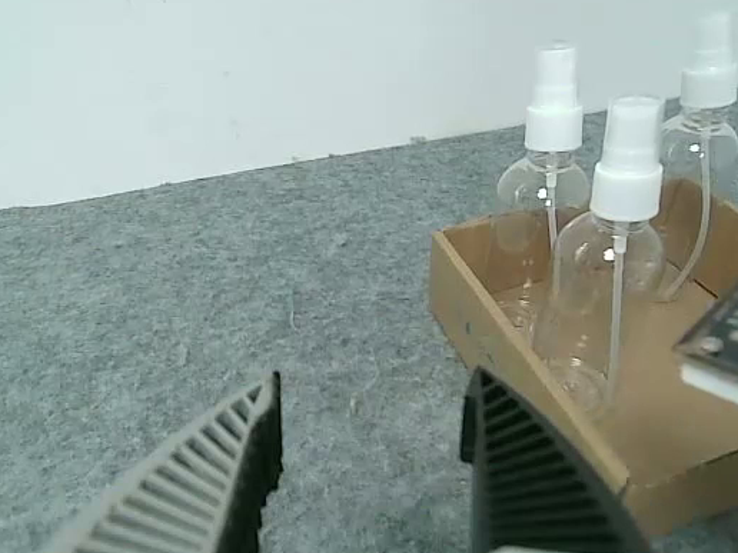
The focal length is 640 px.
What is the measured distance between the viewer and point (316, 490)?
24.4 cm

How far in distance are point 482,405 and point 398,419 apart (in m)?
0.156

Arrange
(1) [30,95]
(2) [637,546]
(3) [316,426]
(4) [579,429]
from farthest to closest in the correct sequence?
(1) [30,95], (3) [316,426], (4) [579,429], (2) [637,546]

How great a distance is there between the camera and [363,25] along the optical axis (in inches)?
16.42

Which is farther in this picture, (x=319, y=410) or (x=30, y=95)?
(x=30, y=95)

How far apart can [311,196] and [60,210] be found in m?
0.152

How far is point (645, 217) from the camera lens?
210 mm

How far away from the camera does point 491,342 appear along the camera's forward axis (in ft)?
0.831

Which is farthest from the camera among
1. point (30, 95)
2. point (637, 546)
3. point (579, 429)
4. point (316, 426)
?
point (30, 95)

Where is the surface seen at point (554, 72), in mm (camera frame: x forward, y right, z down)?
(239, 68, -75)

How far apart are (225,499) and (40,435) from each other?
213mm

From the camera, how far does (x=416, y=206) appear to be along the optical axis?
0.379 m

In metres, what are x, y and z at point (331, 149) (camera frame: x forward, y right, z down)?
(0.453, -0.027, -0.089)

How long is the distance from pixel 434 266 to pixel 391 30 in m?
0.201

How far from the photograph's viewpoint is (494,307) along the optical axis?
0.824ft

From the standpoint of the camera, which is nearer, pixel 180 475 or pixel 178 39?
pixel 180 475

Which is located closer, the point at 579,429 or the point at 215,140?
the point at 579,429

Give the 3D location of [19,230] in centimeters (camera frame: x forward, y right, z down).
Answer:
(37.3, -20.4, -2.7)

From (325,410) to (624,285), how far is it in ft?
0.418

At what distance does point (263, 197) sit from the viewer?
0.391 meters

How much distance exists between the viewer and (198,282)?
33.4cm

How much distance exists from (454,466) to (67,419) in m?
0.163

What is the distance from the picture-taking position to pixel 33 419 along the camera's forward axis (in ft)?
0.890
